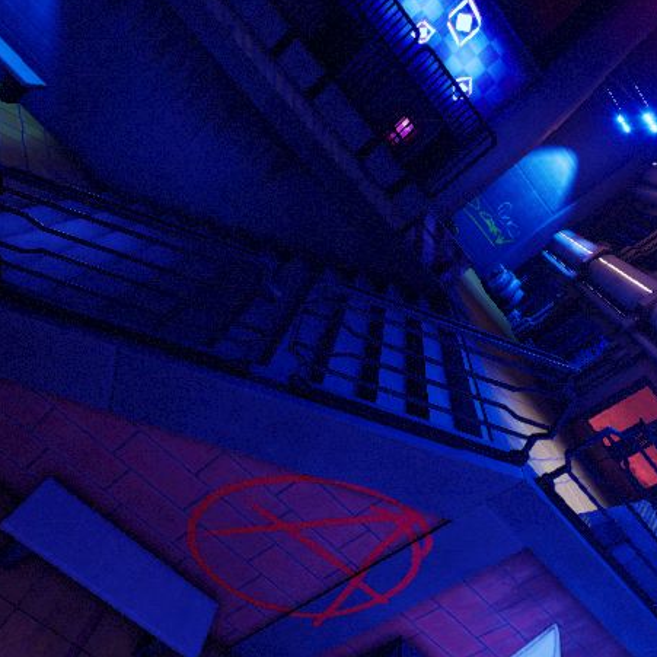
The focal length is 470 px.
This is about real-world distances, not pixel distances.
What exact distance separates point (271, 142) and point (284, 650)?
29.3 ft

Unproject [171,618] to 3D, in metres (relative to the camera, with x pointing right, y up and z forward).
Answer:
(-1.70, -3.19, 5.28)

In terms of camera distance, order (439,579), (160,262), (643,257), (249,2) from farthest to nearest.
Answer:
(643,257)
(249,2)
(160,262)
(439,579)

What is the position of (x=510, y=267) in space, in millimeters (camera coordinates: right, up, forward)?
(9049, 3010, 22244)

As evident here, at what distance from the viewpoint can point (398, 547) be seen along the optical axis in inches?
205

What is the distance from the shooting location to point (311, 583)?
5.62 m

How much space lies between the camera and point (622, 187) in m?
20.1

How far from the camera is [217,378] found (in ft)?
15.3

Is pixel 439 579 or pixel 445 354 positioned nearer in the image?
pixel 439 579

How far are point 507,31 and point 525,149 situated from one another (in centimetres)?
345

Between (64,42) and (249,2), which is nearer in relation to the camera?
(249,2)

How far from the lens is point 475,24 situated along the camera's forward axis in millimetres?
13754

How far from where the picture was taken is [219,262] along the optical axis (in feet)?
14.5

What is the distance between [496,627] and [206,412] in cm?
466

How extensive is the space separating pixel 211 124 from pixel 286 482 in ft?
25.9

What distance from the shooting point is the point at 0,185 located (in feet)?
14.6

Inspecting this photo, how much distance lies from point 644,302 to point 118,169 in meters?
14.1

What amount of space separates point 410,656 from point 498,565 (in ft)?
5.46

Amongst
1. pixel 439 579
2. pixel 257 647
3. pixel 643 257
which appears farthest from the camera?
pixel 643 257

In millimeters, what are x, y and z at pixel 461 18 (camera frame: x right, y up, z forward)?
(4022, 9279, 13704)

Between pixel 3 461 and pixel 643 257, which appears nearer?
pixel 3 461

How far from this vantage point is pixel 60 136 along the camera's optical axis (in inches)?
416

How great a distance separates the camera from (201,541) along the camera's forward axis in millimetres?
5590
